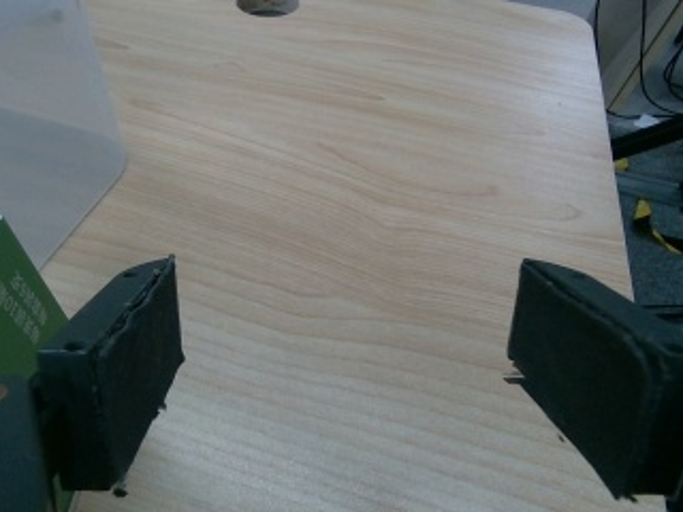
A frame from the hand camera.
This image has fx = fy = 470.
Work out how far the spot at (107, 331) is from the camera's viewpoint. Answer: It's 6.5 cm away.
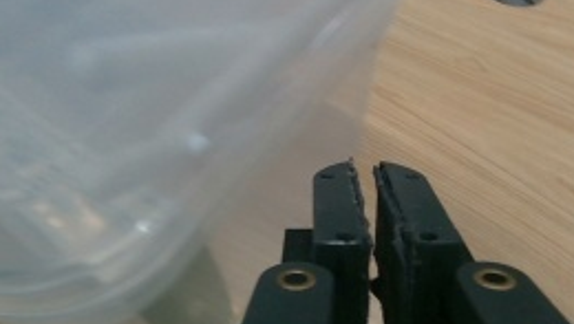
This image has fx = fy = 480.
Work out how far the spot at (557, 234) is from the camera's viewpoint. Answer: It's 22.8 cm away.
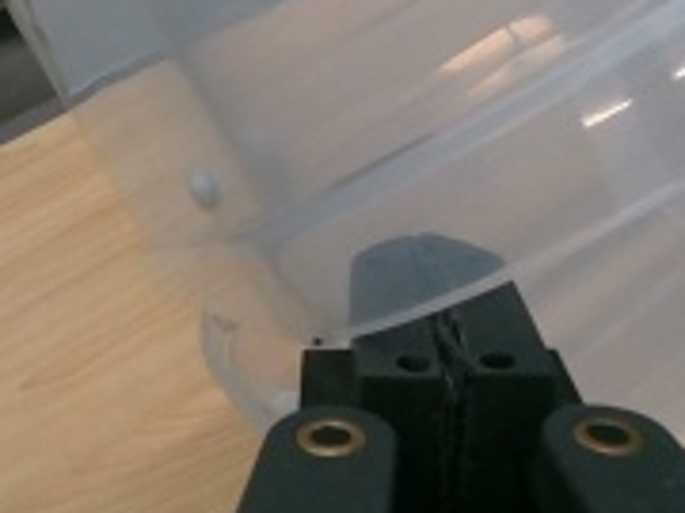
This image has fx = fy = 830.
Work out how far the spot at (43, 442) is from the camera's viewpoint. Answer: It's 33.4 cm away.
